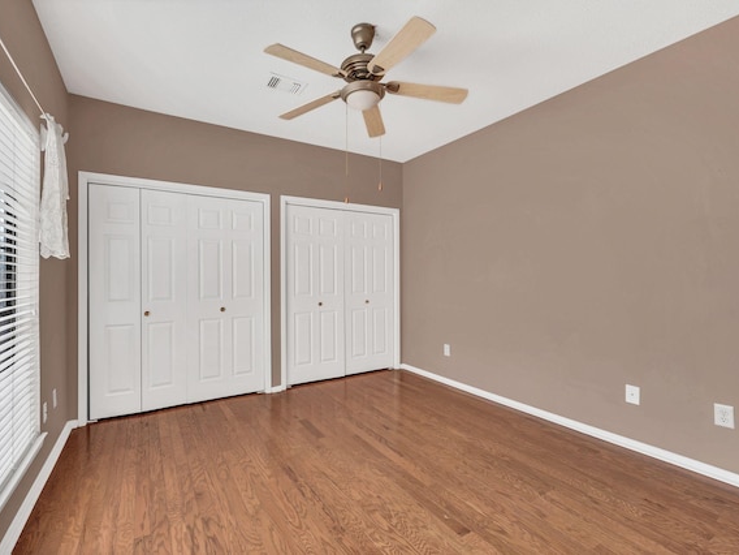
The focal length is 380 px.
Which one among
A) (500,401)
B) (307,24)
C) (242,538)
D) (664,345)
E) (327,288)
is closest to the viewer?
(242,538)

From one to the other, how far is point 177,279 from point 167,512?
78.0 inches

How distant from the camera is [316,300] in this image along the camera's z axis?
4.13m

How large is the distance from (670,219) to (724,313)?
2.09ft

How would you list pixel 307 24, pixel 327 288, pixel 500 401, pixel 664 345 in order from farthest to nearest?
pixel 327 288
pixel 500 401
pixel 664 345
pixel 307 24

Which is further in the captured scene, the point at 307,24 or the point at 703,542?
the point at 307,24

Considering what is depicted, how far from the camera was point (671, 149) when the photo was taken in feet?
8.28

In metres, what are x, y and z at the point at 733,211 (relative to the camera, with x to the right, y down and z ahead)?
(2.11, -0.38, 2.29)

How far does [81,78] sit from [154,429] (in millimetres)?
2663

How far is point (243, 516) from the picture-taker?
1858 mm

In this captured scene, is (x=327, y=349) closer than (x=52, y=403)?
No

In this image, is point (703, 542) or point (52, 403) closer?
point (703, 542)

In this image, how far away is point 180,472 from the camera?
2.24m

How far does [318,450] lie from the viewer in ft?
8.39

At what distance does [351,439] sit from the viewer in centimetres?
273

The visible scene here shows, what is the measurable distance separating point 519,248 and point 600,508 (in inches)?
80.5

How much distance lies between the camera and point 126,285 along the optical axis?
10.1 ft

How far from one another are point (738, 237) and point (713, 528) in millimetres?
1555

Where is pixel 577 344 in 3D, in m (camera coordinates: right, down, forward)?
(1.61, 0.52, 3.02)

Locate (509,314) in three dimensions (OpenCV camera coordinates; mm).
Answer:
(1272, 341, 3519)

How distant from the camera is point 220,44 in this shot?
233 cm

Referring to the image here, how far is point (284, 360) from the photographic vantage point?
3.86 m

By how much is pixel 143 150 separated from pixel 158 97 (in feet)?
1.55
